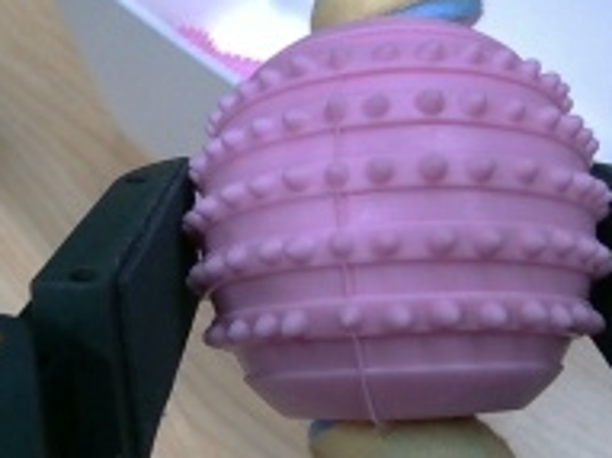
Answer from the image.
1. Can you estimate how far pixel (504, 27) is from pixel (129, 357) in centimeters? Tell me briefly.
Around 32.8 cm.
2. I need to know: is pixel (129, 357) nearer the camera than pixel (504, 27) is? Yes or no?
yes
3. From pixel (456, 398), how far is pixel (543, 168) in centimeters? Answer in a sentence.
It comes to 2.7 cm.
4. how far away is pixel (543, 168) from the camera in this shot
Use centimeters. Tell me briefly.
Around 7.7 cm.
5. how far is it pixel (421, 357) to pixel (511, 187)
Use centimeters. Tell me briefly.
~2.1 cm
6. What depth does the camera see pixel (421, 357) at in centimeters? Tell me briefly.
Around 7.3 cm.
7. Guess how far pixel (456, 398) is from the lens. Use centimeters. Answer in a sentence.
It's about 7.5 cm away.
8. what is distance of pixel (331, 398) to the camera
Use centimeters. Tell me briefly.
Depth: 7.7 cm.
